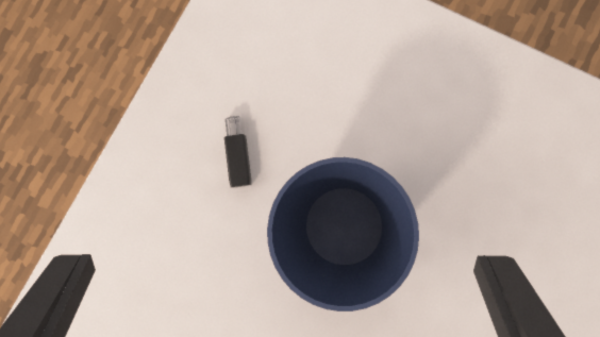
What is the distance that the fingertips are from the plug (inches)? around 10.9 in
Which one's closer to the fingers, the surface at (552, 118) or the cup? the cup
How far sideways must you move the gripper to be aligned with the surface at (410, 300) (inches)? right by 3.3 in
